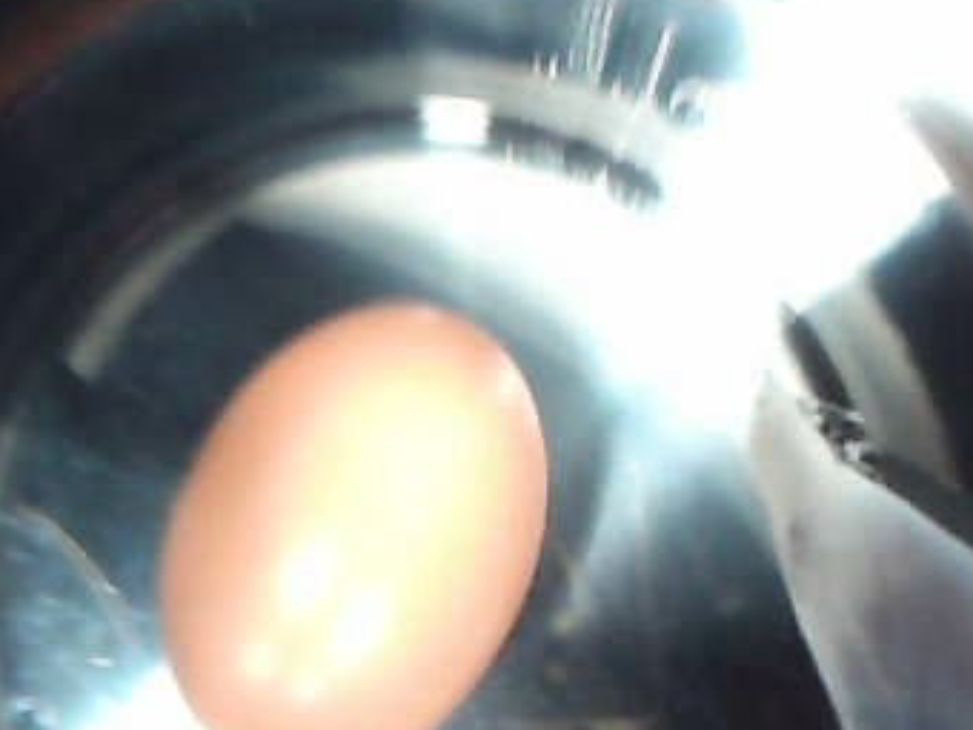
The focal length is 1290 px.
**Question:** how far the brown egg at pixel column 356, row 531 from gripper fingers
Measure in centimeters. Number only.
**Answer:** 1.2

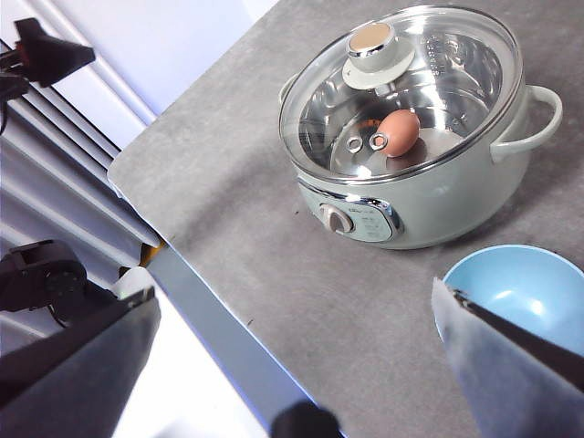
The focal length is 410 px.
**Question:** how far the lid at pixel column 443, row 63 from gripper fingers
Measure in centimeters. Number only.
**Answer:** 39.7

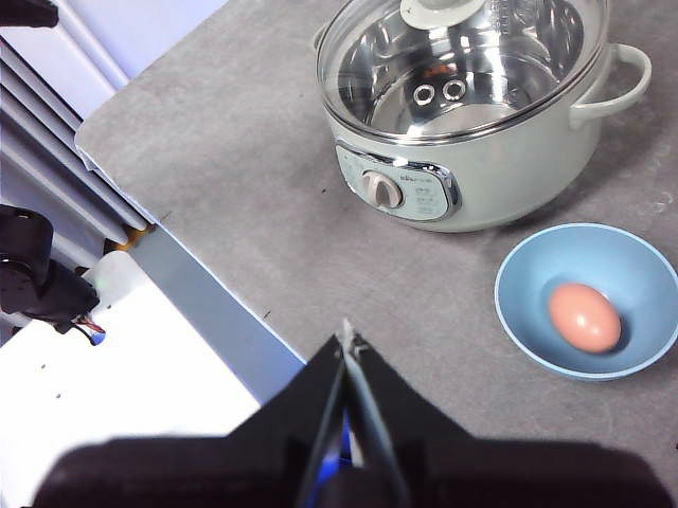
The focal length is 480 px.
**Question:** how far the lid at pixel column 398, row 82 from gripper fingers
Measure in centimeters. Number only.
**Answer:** 40.3

